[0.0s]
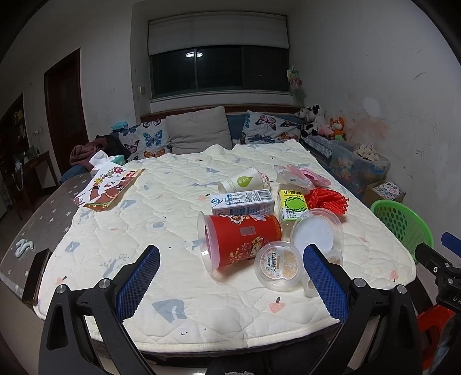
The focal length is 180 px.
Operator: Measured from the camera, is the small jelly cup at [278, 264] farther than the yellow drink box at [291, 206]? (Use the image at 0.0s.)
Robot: no
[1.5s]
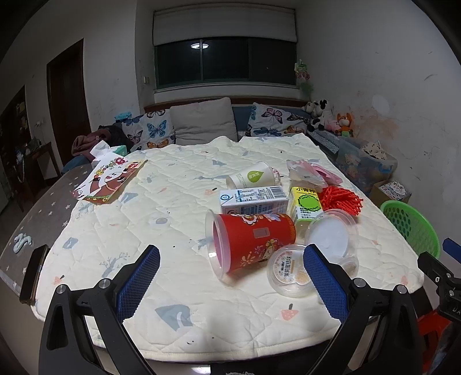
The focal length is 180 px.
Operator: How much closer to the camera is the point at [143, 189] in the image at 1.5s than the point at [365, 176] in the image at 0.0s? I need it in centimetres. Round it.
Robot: 44
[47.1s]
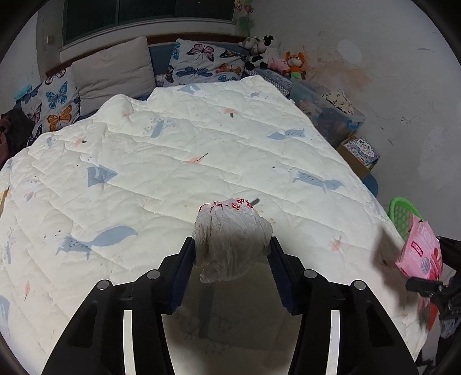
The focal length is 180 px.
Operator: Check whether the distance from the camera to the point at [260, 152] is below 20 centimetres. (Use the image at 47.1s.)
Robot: no
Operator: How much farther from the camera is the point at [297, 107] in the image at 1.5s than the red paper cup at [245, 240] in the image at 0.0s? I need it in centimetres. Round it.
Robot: 161
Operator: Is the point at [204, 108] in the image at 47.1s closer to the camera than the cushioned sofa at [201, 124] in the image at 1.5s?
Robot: yes
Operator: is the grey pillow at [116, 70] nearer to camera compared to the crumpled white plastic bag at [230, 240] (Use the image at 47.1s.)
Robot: no
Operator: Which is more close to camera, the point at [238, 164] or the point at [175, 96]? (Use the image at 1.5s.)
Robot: point at [238, 164]
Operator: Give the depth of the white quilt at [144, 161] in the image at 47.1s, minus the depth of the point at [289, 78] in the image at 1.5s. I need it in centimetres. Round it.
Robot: -188
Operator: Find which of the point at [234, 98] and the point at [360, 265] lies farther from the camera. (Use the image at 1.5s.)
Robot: point at [234, 98]
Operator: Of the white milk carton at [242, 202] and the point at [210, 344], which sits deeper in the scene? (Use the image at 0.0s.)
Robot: white milk carton at [242, 202]
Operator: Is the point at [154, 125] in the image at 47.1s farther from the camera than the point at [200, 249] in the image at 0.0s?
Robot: no
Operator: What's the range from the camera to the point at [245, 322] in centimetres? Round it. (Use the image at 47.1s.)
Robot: 12
